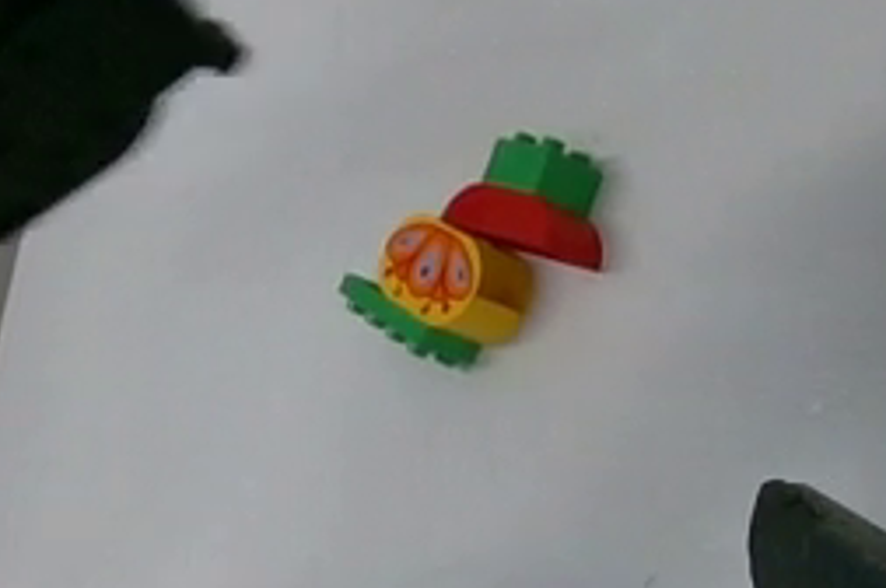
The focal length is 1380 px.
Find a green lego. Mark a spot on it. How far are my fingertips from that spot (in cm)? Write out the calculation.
Where the fingertips would meet: pixel (355, 510), depth ≈ 14.9 cm
Green lego: pixel (555, 169), depth ≈ 52.3 cm
Forward = object depth - fingertip depth = 52.3 - 14.9 = 37.4 cm
Right of the fingertips ≈ 6.1 cm
Down from the fingertips ≈ -8.1 cm
Total distance = √(forward² + right² + down²) = √(37.4² + 6.1² + (-8.1)²) = 38.8 cm
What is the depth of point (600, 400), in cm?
50.9
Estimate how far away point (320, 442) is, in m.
0.625
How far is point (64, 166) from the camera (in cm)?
31.0
